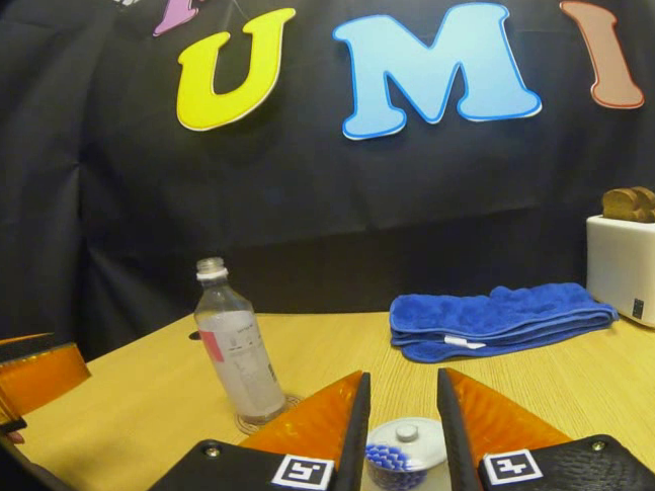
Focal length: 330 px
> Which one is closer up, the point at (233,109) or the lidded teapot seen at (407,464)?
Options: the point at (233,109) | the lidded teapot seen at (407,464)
the lidded teapot seen at (407,464)
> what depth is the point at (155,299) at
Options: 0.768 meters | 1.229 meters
0.768 meters
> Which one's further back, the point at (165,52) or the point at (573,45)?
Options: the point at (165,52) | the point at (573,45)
the point at (165,52)
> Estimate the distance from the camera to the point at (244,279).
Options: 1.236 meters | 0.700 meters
0.700 meters
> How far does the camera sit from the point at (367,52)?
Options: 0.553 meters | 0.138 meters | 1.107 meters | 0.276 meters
0.553 meters
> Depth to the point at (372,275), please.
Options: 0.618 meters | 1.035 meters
0.618 meters
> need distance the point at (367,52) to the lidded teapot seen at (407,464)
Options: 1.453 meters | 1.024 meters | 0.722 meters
0.722 meters
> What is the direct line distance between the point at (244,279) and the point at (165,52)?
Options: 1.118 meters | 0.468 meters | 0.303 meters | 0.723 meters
0.723 meters
